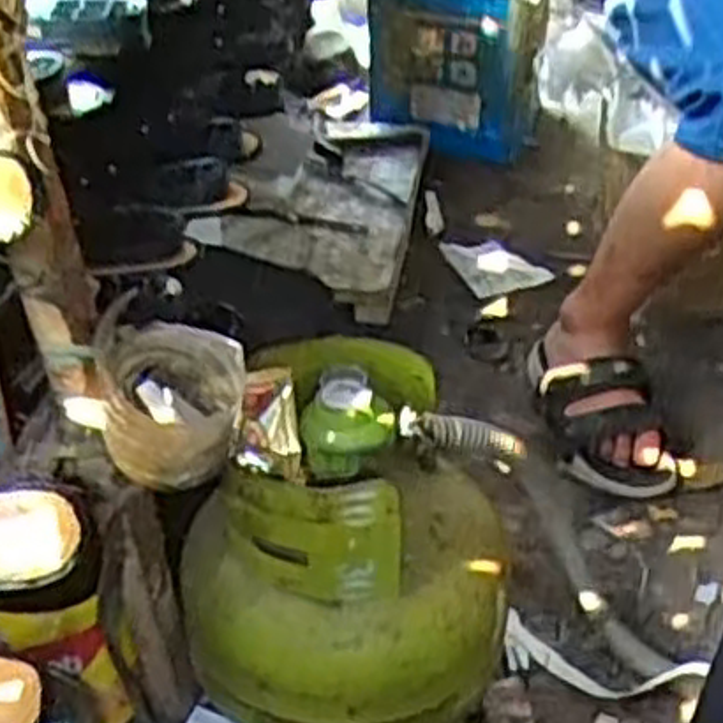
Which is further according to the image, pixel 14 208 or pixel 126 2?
pixel 126 2

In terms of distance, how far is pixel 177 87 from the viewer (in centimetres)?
112.4

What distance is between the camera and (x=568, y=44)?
1409 mm

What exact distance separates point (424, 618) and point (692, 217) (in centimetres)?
46.1

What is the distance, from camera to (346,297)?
134.8cm

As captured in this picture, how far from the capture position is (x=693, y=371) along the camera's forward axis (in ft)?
4.426

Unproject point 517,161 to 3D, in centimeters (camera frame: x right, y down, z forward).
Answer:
(22.1, -28.1, 166.0)

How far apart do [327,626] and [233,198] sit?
37.6cm

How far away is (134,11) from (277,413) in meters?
0.273

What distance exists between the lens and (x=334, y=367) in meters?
0.868

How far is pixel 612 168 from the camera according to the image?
4.708 ft

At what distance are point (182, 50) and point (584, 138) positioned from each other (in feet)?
2.091

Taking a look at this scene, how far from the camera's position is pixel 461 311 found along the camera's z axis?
4.627 ft

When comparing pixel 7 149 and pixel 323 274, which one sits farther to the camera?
pixel 323 274

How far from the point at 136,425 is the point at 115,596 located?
0.192 metres

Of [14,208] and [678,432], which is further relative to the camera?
[678,432]

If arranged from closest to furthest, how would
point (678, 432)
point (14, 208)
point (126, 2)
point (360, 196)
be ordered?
1. point (14, 208)
2. point (126, 2)
3. point (678, 432)
4. point (360, 196)

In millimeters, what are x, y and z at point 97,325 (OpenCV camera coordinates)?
(-156, -21, 721)

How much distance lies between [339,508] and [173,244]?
0.891 ft

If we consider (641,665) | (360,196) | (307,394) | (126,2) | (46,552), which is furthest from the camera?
(360,196)

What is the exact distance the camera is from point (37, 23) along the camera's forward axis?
2.521 feet

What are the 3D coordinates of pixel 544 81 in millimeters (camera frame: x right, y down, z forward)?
(238, -362, 1538)

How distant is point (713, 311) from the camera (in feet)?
4.689
